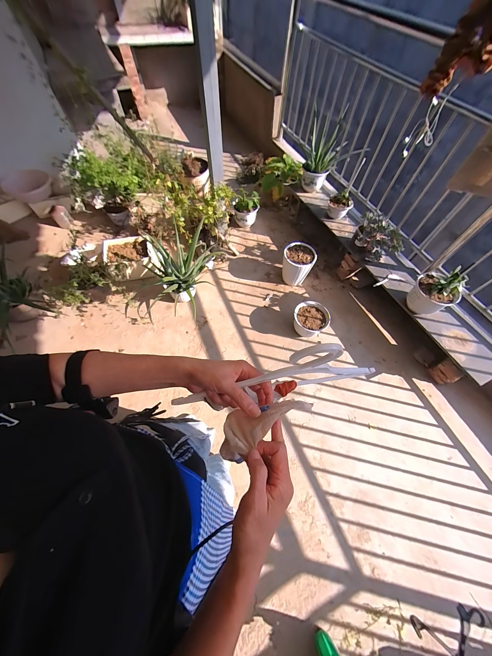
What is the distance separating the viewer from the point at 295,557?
3.431 ft

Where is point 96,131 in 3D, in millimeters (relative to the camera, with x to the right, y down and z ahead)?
(-1225, -1613, 1850)

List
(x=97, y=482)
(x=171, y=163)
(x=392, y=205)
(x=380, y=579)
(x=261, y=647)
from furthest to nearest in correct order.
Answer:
(x=171, y=163) > (x=392, y=205) > (x=380, y=579) > (x=261, y=647) > (x=97, y=482)

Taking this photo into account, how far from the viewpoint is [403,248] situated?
5.297ft

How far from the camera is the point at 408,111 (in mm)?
1417

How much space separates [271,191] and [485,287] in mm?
1865

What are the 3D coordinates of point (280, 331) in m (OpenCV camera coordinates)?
(0.249, 0.023, 1.647)

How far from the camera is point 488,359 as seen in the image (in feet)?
4.26

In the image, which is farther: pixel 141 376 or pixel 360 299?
pixel 360 299

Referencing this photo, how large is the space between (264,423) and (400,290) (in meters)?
1.64

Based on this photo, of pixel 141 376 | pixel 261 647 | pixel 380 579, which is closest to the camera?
pixel 141 376

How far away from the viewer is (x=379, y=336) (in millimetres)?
1665

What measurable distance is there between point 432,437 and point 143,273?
7.479 ft

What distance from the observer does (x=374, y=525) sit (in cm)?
112.1

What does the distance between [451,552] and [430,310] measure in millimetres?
1207

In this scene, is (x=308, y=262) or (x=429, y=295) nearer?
(x=429, y=295)

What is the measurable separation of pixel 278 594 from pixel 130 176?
3.23 meters

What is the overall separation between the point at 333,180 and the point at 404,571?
8.854 feet

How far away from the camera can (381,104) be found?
153.2cm

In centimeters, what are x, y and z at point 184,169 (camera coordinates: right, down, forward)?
(-62.2, -161.4, 229.4)

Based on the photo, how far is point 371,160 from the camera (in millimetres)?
1703

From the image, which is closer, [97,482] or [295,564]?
[97,482]

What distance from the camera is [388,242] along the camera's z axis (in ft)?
5.03
